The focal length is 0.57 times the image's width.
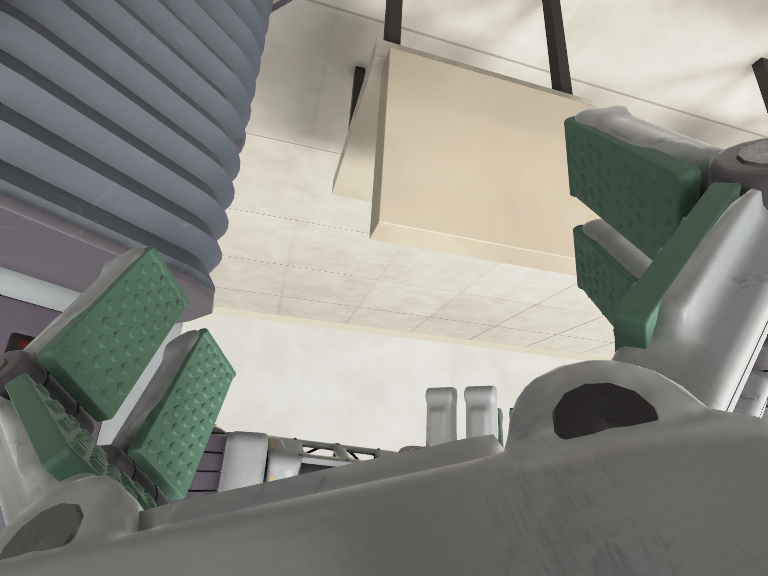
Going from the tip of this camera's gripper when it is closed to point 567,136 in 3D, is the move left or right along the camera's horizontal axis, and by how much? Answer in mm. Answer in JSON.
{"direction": "right", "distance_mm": 48}

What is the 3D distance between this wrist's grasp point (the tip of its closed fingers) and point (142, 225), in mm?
327

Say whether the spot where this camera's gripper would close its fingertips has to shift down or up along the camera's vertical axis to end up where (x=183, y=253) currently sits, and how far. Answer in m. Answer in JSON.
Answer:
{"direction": "up", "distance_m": 0.025}

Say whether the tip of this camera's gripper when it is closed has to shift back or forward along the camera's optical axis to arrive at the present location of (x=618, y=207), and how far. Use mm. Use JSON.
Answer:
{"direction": "back", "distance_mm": 37}

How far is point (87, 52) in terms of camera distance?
0.359 metres

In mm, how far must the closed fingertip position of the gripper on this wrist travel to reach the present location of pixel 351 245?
2402

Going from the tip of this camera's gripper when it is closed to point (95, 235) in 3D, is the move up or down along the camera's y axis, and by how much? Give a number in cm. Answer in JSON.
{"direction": "up", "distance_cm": 3.3}

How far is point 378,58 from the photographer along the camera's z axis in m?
0.823

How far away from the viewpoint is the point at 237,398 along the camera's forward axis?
368.3 centimetres

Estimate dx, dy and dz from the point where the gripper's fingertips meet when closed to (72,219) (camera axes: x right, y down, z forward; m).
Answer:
(-0.224, -0.043, 0.194)

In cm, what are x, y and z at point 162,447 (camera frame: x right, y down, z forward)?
(-5.4, 3.9, 10.8)

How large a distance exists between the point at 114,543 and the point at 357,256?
261.5 cm

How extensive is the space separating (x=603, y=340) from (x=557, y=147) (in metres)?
3.675

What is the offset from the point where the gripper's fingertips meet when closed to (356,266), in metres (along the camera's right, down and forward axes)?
(-0.169, -0.128, 2.650)

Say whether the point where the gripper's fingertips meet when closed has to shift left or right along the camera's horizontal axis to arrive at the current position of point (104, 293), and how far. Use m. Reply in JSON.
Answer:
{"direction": "left", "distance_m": 0.062}

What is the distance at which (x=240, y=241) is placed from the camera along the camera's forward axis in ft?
8.327

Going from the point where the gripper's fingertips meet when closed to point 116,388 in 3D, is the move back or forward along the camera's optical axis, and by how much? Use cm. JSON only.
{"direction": "back", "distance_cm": 3.0}

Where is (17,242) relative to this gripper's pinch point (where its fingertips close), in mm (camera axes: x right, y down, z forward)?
(-268, -27, 199)

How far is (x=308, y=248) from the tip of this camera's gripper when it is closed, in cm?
249.6

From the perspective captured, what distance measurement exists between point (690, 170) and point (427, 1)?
1325 millimetres
